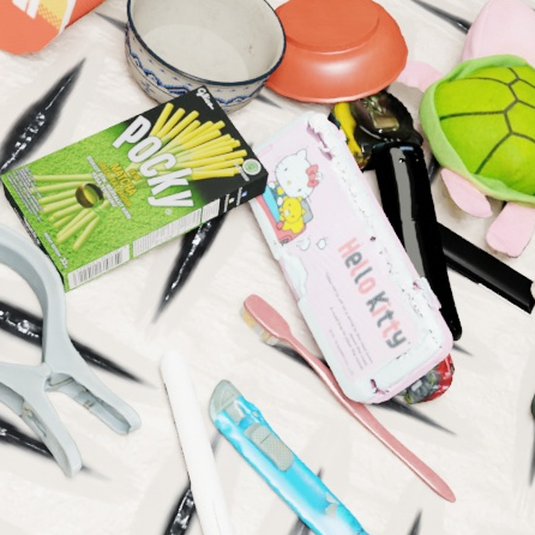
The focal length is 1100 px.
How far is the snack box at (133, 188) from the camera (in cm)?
70.7
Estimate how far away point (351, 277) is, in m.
0.695
